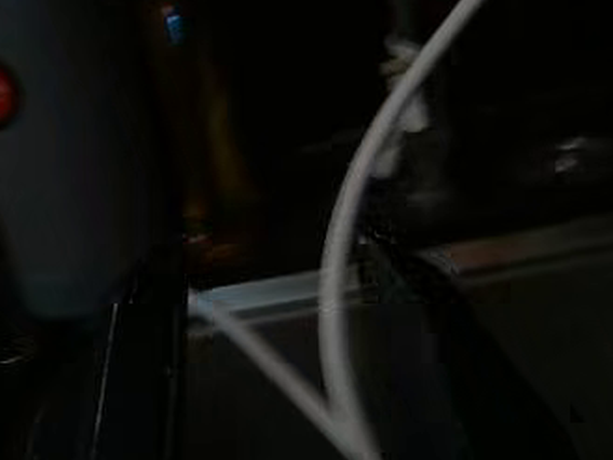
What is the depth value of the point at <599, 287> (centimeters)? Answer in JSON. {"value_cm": 53.6}
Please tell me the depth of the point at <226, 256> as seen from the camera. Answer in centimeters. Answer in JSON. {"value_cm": 56.9}
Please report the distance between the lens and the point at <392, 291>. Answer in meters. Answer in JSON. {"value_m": 0.099}
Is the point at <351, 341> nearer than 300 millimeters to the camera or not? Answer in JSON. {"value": false}
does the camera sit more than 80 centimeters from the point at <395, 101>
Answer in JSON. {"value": false}
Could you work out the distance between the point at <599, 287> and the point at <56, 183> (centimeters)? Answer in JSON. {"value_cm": 36.9}
